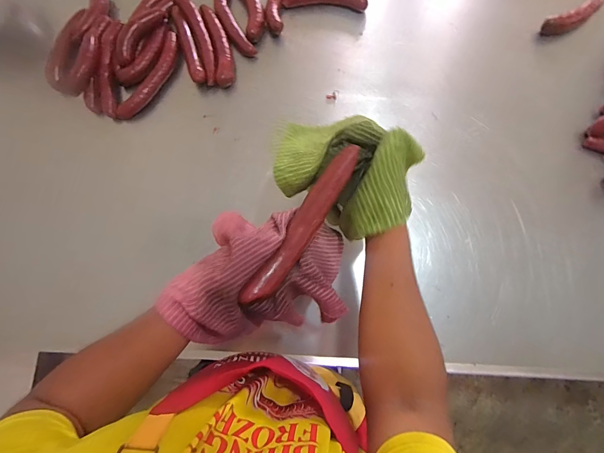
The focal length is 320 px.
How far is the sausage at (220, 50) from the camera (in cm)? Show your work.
Edges: (206, 5), (225, 88)
Actual size: about 23.8 cm
Size in the image = sqrt((225 - 206)^2 + (88 - 5)^2) = 85 px
Distance from the camera = focal length * actual size / size in the image = 320 * 23.8 / 85 = 89.6 cm
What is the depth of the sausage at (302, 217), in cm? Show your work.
Edges: (358, 145), (249, 305)
Actual size: about 26.9 cm
Size in the image = sqrt((358 - 249)^2 + (305 - 145)^2) = 194 px
Distance from the camera = focal length * actual size / size in the image = 320 * 26.9 / 194 = 44.4 cm
